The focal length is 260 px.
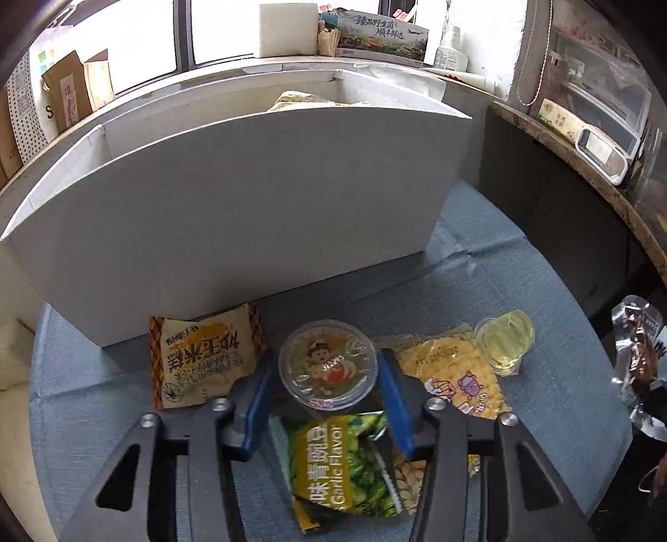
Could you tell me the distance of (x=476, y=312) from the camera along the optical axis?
0.571ft

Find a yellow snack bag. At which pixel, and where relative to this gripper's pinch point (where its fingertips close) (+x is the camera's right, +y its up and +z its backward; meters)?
(452, 377), offset (0.070, -0.015, 0.005)

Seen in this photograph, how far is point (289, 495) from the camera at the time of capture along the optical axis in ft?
0.332

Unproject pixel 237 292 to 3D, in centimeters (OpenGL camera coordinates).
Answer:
(-5.8, -0.2, -15.6)

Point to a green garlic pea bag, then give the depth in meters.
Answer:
[346, 463], 0.089 meters

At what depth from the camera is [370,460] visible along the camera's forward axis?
9.2 cm

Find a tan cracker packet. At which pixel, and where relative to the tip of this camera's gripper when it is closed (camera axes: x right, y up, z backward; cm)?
(204,363), offset (-6.8, -0.6, 0.6)

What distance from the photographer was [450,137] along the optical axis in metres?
0.119

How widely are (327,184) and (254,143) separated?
4.3 cm

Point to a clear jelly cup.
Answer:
[328, 364]

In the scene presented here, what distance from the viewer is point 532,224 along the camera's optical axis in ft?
2.816

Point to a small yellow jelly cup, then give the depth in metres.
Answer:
(507, 340), 0.149 metres

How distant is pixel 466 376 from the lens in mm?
126

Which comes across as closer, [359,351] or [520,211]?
[359,351]

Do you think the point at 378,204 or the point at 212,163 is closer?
the point at 212,163

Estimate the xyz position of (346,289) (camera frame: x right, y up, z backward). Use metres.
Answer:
(0.012, 0.000, -0.180)

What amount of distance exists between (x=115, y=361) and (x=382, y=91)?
311mm

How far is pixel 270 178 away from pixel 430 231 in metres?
0.137

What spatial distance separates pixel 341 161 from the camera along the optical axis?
0.111 metres

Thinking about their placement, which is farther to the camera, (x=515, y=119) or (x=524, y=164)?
(x=524, y=164)

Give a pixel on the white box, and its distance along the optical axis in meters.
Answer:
(234,225), 0.116 meters

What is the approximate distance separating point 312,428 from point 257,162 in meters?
0.119

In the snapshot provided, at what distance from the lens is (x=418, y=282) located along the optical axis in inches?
7.40
